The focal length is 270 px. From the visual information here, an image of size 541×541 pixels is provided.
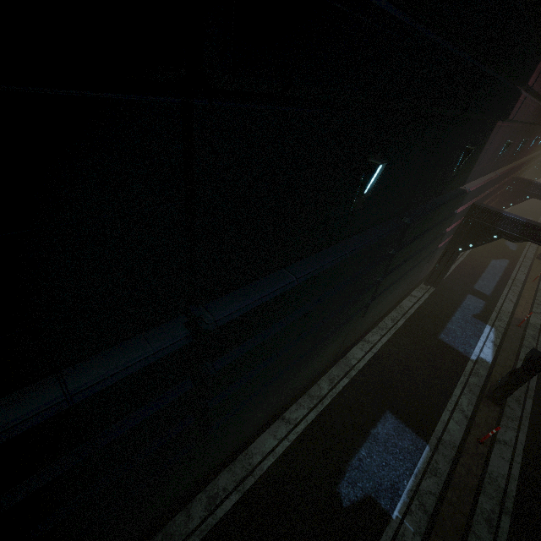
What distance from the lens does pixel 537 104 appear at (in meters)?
11.0

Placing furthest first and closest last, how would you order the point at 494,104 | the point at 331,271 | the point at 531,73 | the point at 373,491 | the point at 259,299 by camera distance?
1. the point at 531,73
2. the point at 373,491
3. the point at 494,104
4. the point at 331,271
5. the point at 259,299

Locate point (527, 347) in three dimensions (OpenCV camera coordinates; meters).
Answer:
(11.92, 3.58, 12.53)

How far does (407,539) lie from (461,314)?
1071cm

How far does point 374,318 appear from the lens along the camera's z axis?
1177 centimetres

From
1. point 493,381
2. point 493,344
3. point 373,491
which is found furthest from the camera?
point 493,344

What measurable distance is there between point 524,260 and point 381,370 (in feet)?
60.2

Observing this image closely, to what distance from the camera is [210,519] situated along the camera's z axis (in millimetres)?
6227

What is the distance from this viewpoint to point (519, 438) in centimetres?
891

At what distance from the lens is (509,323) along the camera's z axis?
45.4 feet

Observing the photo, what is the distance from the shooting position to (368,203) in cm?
503

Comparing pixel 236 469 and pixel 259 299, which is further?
pixel 236 469

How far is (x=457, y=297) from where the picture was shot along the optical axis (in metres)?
15.0

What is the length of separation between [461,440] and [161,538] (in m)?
8.89

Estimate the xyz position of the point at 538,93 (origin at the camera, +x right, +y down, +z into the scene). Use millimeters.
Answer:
(9852, -6521, 9961)

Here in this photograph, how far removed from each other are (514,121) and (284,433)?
43.5 ft

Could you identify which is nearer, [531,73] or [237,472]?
[237,472]

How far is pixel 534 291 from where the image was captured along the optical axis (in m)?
16.8

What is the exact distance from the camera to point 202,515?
20.5 ft

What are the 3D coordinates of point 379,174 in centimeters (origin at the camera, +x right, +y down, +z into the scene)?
(178, -156, 441)

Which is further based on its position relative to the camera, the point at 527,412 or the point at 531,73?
the point at 527,412

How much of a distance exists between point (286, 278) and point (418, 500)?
7574 mm

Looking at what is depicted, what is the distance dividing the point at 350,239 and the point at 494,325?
12.9 metres
